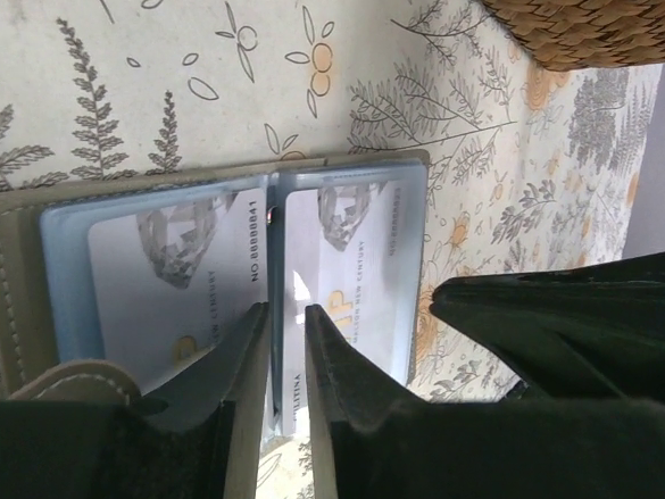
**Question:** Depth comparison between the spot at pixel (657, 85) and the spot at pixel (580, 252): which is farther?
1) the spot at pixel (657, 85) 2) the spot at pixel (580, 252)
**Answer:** 1

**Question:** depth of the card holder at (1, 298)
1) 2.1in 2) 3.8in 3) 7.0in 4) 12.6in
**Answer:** 2

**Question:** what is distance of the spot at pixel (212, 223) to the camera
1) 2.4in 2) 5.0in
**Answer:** 2

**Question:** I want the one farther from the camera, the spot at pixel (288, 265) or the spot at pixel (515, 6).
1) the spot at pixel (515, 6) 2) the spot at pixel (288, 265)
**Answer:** 1

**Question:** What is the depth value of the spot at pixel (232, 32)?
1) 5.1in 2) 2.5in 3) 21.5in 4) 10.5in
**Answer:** 1

